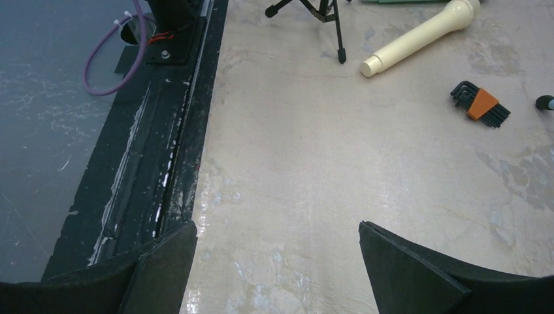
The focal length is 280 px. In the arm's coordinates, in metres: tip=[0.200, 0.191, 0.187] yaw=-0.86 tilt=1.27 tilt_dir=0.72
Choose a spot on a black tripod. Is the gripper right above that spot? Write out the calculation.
Black tripod: at (322, 14)
Going straight down, the gripper lands at: (284, 279)
Gap right in the image: about 0.072 m
Gap up in the image: about 0.407 m
Image right, in the arm's axes = (cos(yaw), sin(yaw)) = (cos(-0.86), sin(-0.86)) = (0.652, -0.758)
Image up, in the arm's axes = (-sin(yaw), cos(yaw)) = (0.758, 0.652)
Move = gap right * image right + gap up * image up = 0.072 * (0.652, -0.758) + 0.407 * (0.758, 0.652) = (0.355, 0.211) m
Target = tip + move = (0.200, 0.191) + (0.355, 0.211) = (0.555, 0.402) m
Distance to move = sqrt(0.355^2 + 0.211^2) = 0.413 m
Lined up (within 0.02 m)? 0.413 >= 0.02, so no
